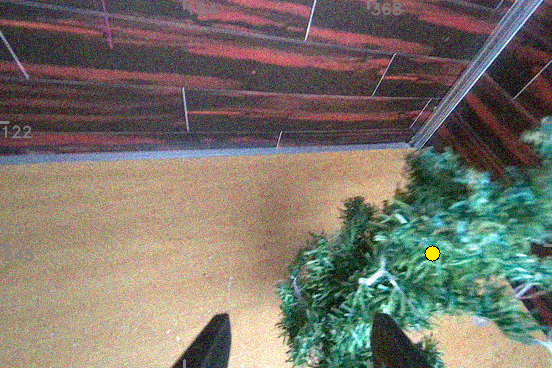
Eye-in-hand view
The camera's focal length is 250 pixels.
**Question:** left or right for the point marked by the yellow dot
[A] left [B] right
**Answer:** [B]

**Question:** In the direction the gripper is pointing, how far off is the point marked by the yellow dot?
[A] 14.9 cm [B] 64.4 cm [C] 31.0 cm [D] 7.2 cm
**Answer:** [D]

